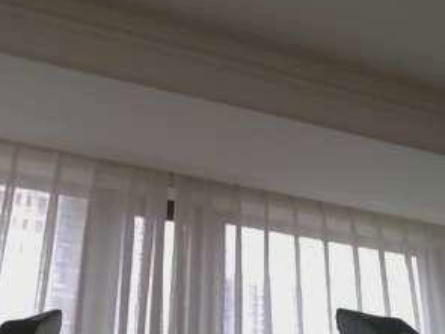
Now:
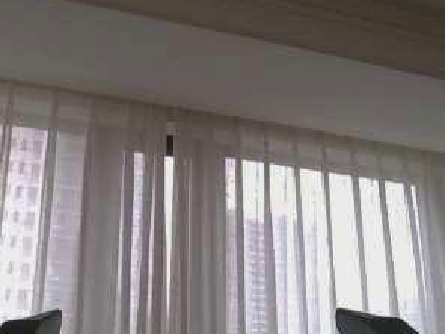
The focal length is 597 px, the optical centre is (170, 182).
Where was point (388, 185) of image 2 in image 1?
[389, 255]
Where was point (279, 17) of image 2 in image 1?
[279, 90]
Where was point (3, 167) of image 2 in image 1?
[5, 225]
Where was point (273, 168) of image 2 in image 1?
[273, 235]
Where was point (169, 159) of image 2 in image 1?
[169, 223]
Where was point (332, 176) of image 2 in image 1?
[332, 244]
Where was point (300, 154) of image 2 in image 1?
[301, 223]
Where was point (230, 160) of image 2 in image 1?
[230, 227]
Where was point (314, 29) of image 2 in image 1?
[313, 103]
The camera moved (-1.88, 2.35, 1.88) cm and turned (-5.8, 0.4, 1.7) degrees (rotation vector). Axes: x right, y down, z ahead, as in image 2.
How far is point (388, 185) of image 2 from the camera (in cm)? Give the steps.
In image 1: (389, 255)
Lens distortion: small
Without the rotation = (389, 255) rotated by (5.8, -0.4, -1.7) degrees = (384, 188)
Disparity in x = 384 − 388 = -4 px, too small to triangulate
Depth ≈ 318.2 cm
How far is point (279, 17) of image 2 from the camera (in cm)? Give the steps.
In image 1: (279, 90)
Lens distortion: small
Without the rotation = (279, 90) rotated by (5.8, -0.4, -1.7) degrees = (273, 24)
Disparity in y = 24 − 17 = 7 px, too small to triangulate
Depth ≈ 209.9 cm
